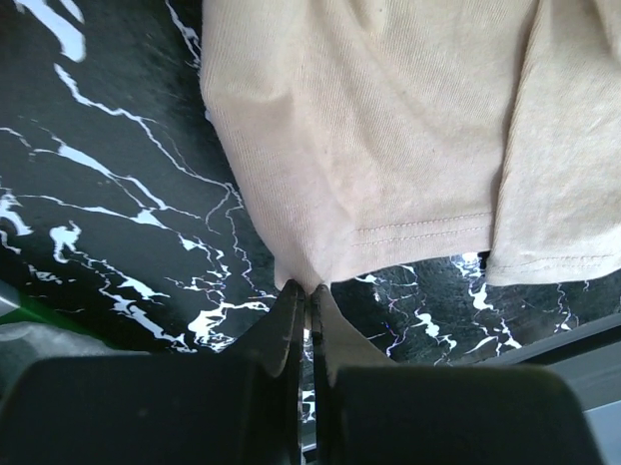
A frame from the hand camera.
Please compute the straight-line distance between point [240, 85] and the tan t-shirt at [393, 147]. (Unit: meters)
about 0.058 meters
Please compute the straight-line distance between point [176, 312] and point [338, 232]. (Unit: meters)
about 0.096 meters
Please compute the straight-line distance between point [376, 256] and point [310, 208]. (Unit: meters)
about 0.046 meters
